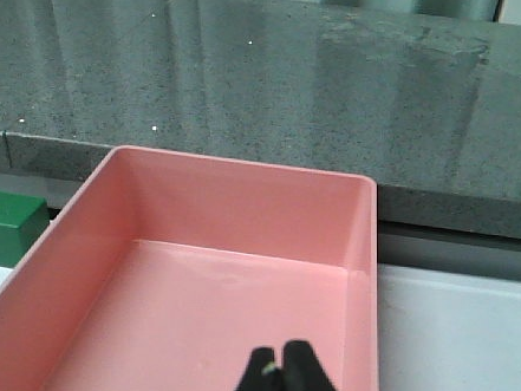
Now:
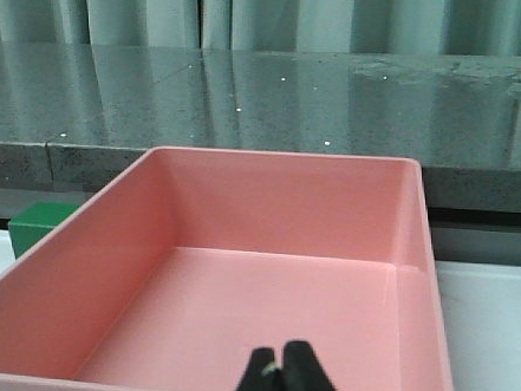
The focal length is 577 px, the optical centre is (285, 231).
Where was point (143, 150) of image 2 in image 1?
[105, 147]
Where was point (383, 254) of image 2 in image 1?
[336, 259]
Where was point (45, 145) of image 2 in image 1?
[3, 134]
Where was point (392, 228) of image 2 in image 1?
[346, 238]
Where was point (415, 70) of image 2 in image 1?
[384, 37]
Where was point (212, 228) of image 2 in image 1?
[173, 226]
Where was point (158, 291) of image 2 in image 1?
[120, 294]
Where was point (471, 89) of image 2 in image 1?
[436, 70]
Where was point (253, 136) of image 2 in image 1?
[217, 132]
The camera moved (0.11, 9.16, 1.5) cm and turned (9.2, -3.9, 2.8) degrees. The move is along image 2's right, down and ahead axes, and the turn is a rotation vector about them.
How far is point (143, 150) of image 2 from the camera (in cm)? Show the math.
Same point in image 1: (105, 147)
Lens distortion: small
Without the rotation = (105, 147) rotated by (-9.2, 3.9, -2.8) degrees = (147, 249)
Shift in y = 249 - 150 = 99 px
Pixels from centre = 249 - 231 = 18 px
Depth = (focal length · move down - pixels from centre · move ahead) / shift = (577 · 9.16 - 18 · 1.5) / 99 = (5285.32 - 27) / 99 = 5258.32 / 99 = 53.1 cm
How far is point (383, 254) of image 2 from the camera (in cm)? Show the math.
Same point in image 1: (336, 259)
Lens distortion: small
Without the rotation = (336, 259) rotated by (-9.2, 3.9, -2.8) degrees = (381, 350)
Shift in y = 350 - 254 = 96 px
Pixels from centre = 350 - 231 = 119 px
Depth = (focal length · move down - pixels from centre · move ahead) / shift = (577 · 9.16 - 119 · 1.5) / 96 = (5285.32 - 178.5) / 96 = 5106.82 / 96 = 53.2 cm
